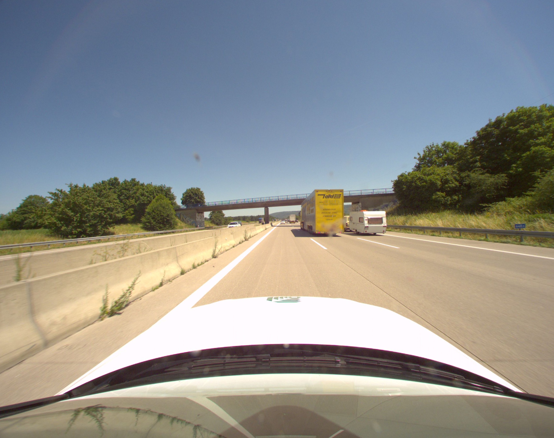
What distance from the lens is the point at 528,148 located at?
2726 cm

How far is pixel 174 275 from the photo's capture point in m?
5.62

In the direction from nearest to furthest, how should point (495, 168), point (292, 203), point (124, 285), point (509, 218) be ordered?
point (124, 285)
point (509, 218)
point (495, 168)
point (292, 203)

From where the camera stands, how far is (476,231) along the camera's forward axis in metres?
14.4

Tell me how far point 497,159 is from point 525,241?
26.1 m

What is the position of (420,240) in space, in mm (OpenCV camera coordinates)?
(9355, 1491, 13878)

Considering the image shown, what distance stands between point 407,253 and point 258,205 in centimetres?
4686

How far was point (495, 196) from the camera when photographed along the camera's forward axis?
29.4 m

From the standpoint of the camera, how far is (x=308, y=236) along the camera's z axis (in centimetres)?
1924

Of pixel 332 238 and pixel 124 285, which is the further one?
pixel 332 238

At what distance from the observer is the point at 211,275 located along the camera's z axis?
5703 mm

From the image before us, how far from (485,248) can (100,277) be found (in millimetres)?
14472

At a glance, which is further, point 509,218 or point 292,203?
point 292,203

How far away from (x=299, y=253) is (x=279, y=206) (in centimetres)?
4583

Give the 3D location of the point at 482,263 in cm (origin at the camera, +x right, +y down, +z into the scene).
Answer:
(651, 145, 669)

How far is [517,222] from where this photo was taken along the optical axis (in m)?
12.3

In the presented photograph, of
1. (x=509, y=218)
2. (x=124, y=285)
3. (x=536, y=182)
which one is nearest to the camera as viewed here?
(x=124, y=285)

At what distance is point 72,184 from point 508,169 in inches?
2354

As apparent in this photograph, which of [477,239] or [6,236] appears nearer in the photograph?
[477,239]

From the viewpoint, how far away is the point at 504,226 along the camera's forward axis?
15.1 metres

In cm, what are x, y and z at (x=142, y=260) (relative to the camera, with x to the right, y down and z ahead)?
(-312, 94, 466)

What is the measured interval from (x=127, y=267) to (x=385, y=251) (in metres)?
9.41

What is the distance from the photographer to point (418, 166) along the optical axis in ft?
163
